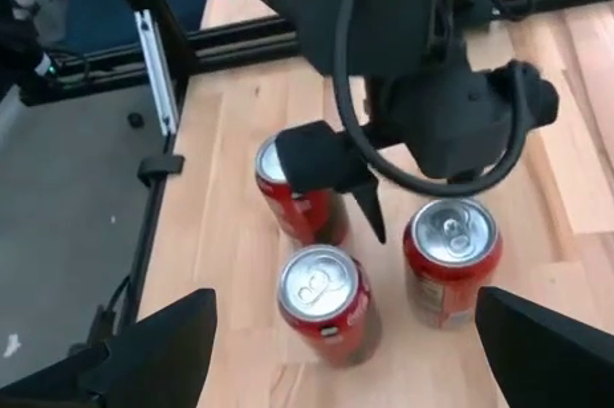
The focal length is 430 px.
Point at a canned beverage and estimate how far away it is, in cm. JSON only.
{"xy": [328, 306], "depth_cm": 27.6}
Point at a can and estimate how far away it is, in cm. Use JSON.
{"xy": [309, 212], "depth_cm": 36.4}
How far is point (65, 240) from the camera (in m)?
1.660
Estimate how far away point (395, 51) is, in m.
0.184
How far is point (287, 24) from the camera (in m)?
0.601
